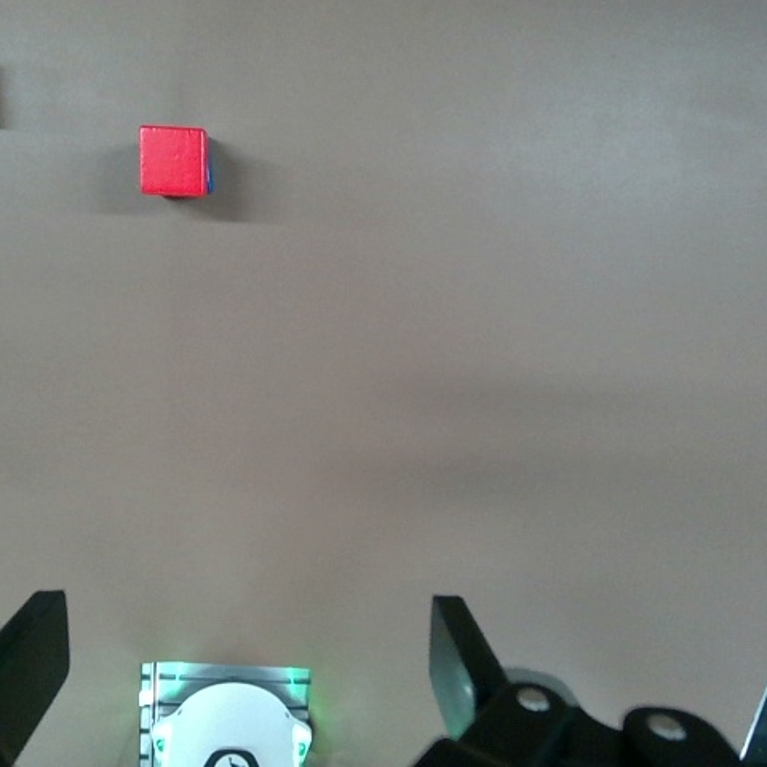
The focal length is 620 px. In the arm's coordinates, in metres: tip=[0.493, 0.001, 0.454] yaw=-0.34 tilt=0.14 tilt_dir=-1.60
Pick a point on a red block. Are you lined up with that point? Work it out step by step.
Red block: at (173, 160)
Going straight down, the gripper lands at: (260, 331)
Offset right in the image ≈ -0.064 m
Offset up in the image ≈ 0.150 m
Image right, in the arm's axes = (cos(yaw), sin(yaw)) = (cos(-0.34), sin(-0.34)) = (0.943, -0.333)
Image up, in the arm's axes = (-sin(yaw), cos(yaw)) = (0.333, 0.943)
Move = offset right × image right + offset up × image up = -0.064 × (0.943, -0.333) + 0.150 × (0.333, 0.943) = (-0.010, 0.163) m
New position = tip + move = (0.493, 0.001) + (-0.010, 0.163) = (0.483, 0.164) m
Distance to move = √((-0.010)² + 0.163²) = 0.163 m
Lined up (within 0.02 m)? 0.163 ≥ 0.02, so no
